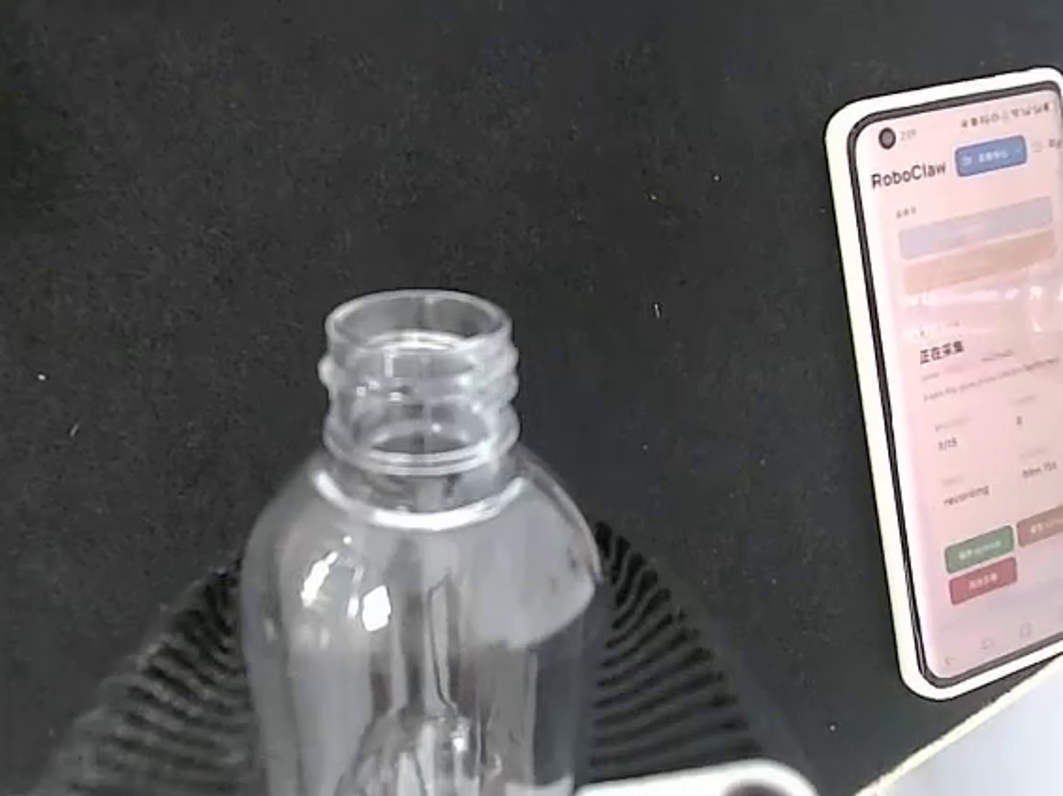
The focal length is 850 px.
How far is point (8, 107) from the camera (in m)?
0.17
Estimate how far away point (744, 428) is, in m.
0.22
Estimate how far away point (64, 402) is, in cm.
17.6
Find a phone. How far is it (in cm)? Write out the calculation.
Location: (985, 374)
Edge pixels: (942, 84), (1015, 669)
Apparent size = sqrt((1015 - 942)^2 + (669 - 84)^2) = 590 px
True size ≈ 16.5 cm
Depth = focal length * true size / apparent size = 850 * 16.5 / 590 = 23.8 cm
